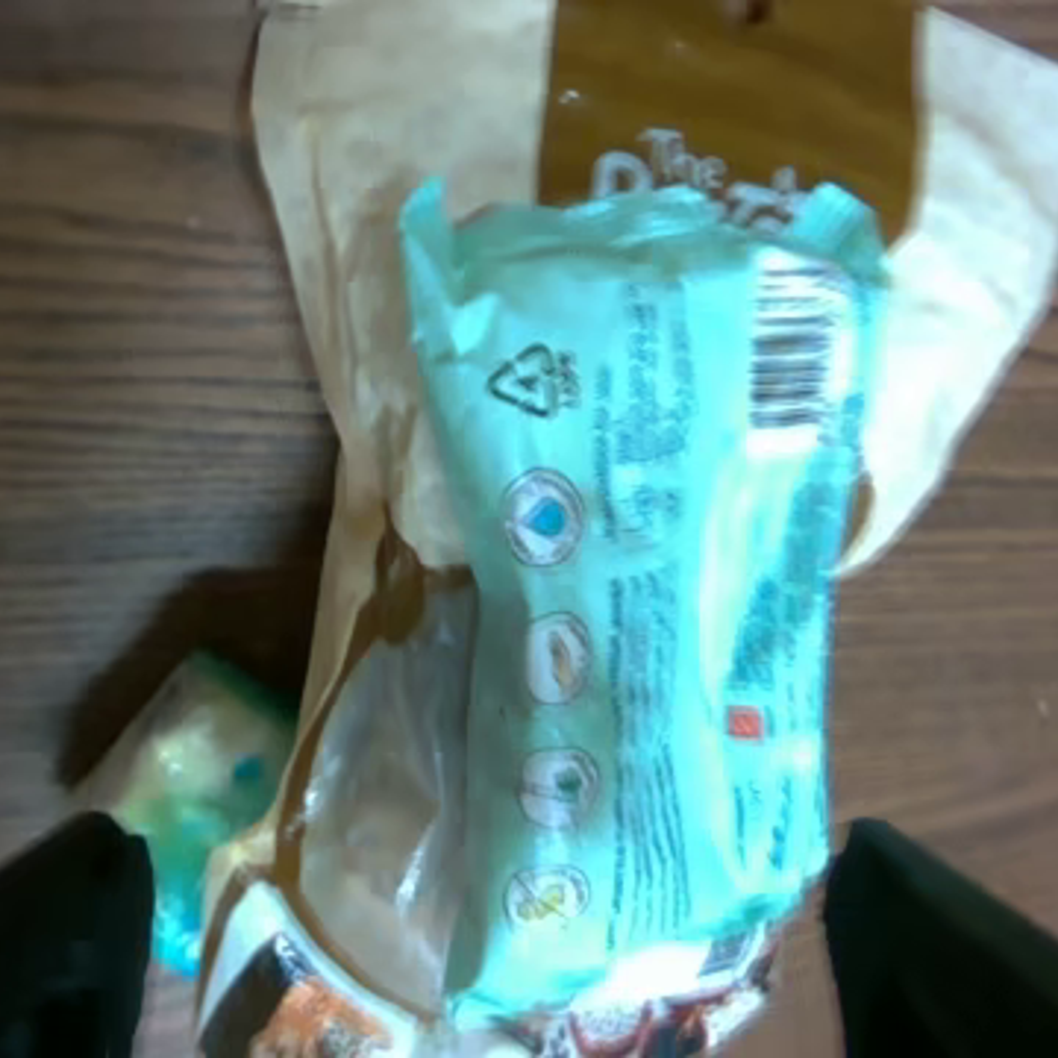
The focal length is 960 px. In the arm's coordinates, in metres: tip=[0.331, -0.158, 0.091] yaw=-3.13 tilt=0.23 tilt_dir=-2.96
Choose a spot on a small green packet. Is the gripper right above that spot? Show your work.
Small green packet: at (645, 342)
Going straight down, the gripper lands at: (369, 570)
Offset right in the picture ≈ 0.034 m
Offset up in the picture ≈ 0.042 m
Picture right, in the arm's axes = (cos(yaw), sin(yaw)) = (cos(-3.13), sin(-3.13)) = (-1.000, -0.012)
Picture up, in the arm's axes = (-sin(yaw), cos(yaw)) = (0.012, -1.000)
Move = offset right · picture right + offset up · picture up = 0.034 · (-1.000, -0.012) + 0.042 · (0.012, -1.000) = (-0.033, -0.042) m
Goal = tip + move = (0.331, -0.158) + (-0.033, -0.042) = (0.298, -0.200) m
Distance to move = √((-0.033)² + (-0.042)²) = 0.053 m
Lined up (within 0.02 m)? 0.053 ≥ 0.02, so no
